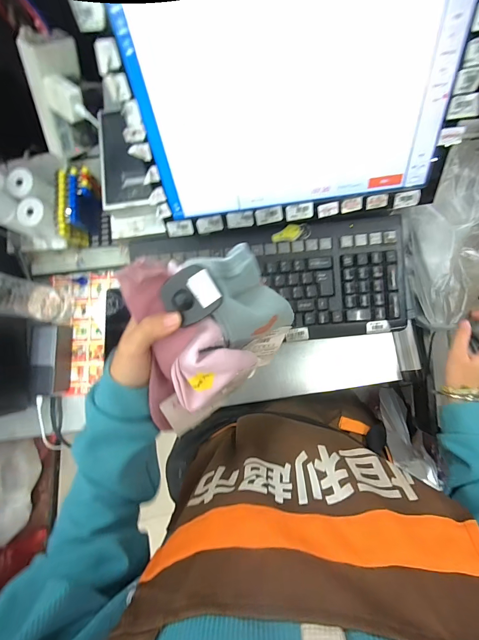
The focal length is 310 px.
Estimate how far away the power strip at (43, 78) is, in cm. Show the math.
Edges: (27, 27), (66, 160)
Actual span ~ 23.1 cm
Apparent span = sqrt((66 - 27)**2 + (160 - 27)**2) = 139 px
Distance from the camera = focal length * actual span / apparent span = 310 * 23.1 / 139 = 51.5 cm
